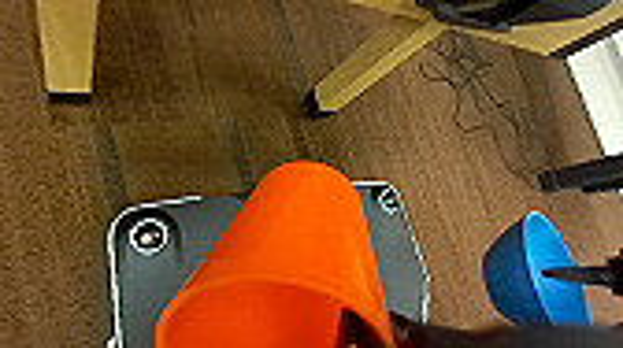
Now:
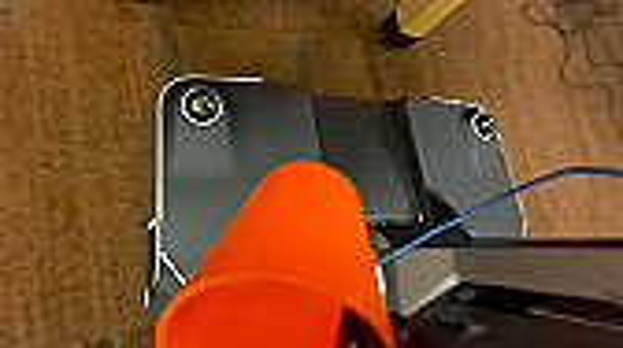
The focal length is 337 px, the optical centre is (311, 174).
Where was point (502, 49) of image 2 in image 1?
[407, 106]
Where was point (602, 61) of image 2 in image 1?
[487, 104]
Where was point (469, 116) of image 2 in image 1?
[376, 194]
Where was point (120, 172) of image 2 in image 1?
[65, 277]
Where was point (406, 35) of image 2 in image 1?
[323, 111]
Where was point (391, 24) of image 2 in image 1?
[310, 102]
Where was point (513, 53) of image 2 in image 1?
[416, 108]
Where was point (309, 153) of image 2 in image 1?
hidden
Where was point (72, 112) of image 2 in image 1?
[10, 226]
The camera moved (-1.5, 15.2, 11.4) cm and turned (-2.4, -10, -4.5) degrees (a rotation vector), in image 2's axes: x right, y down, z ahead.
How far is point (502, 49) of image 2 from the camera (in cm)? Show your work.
Match in image 1: (407, 106)
Lens distortion: small
Corrected for the turn = (407, 106) rotated by (2.4, 10, 4.5) degrees = (482, 97)
Disparity in y = 97 - 49 = 48 px
Pixels from centre = 97 - 174 = -77 px
Depth = (focal length * move down - pixels from centre * move ahead) / disparity = (337 * 15.2 - (-77) * 11.4) / 48 = (5122.4 - (-877.8)) / 48 = 6000.2 / 48 = 125.0 cm
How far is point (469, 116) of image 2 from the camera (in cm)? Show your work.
Match in image 1: (376, 194)
Lens distortion: small
Corrected for the turn = (376, 194) rotated by (2.4, 10, 4.5) degrees = (438, 188)
Disparity in y = 188 - 116 = 72 px
Pixels from centre = 188 - 174 = 14 px
Depth = (focal length * move down - pixels from centre * move ahead) / disparity = (337 * 15.2 - 14 * 11.4) / 72 = (5122.4 - 159.6) / 72 = 4962.8 / 72 = 68.9 cm
